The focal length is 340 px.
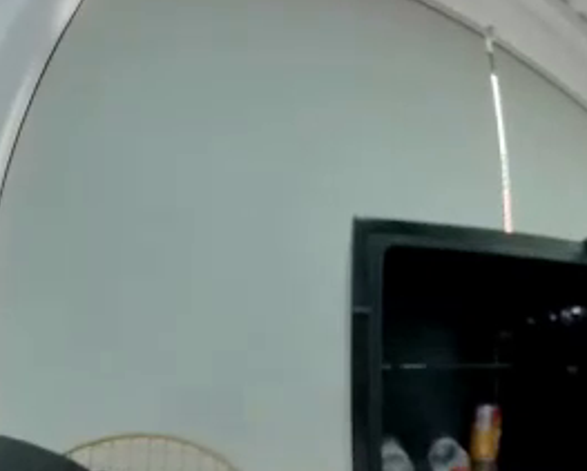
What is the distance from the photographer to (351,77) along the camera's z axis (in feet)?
4.28

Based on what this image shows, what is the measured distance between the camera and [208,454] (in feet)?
1.98

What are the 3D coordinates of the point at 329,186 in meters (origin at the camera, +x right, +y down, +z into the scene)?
(0.111, -0.160, 1.126)

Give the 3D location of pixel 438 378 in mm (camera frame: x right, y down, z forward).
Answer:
(286, 282, 588)

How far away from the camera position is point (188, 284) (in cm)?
93.8

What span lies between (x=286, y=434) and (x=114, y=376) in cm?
48.5

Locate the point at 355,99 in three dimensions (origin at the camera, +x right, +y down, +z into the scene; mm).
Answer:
(209, -513, 1274)

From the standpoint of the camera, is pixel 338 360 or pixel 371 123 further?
pixel 371 123

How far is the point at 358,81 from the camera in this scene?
51.46 inches

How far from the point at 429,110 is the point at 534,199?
2.186ft

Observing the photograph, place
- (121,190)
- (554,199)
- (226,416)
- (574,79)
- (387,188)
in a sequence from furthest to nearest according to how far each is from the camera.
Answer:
(574,79) → (554,199) → (387,188) → (121,190) → (226,416)

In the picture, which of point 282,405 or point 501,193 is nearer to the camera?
point 282,405

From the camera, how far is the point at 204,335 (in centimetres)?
90.1

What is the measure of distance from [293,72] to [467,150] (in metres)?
0.76

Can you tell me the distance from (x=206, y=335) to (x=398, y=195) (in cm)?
78.0

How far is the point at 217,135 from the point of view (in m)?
1.10

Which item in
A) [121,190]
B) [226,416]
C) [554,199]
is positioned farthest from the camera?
[554,199]

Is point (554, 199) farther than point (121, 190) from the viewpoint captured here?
Yes

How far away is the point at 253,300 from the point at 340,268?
0.28 meters

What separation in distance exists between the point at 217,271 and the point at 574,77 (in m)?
2.44

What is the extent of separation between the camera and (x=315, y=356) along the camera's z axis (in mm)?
936

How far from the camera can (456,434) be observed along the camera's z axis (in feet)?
1.79

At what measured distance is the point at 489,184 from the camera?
52.19 inches
